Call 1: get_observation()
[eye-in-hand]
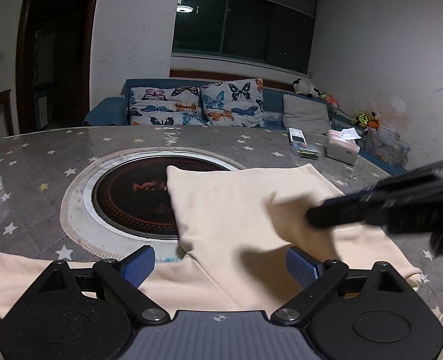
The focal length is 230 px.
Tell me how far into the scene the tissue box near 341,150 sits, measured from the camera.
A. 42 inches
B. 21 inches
B
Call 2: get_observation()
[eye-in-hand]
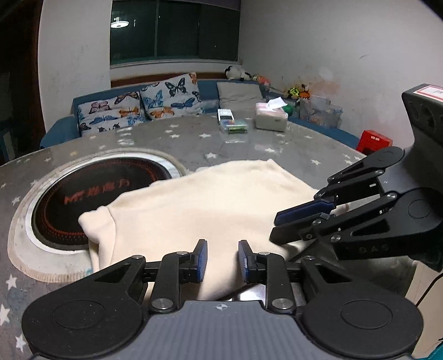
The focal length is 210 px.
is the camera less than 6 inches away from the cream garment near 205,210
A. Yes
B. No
B
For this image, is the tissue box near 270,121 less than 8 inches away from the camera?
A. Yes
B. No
B
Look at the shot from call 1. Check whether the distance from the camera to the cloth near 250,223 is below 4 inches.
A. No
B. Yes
A
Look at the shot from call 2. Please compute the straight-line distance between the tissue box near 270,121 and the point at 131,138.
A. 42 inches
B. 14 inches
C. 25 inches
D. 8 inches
B
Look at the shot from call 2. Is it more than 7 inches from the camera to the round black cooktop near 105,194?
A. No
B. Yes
B
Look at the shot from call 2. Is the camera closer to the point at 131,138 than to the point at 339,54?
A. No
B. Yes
B
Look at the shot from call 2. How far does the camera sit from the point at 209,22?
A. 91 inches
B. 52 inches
A
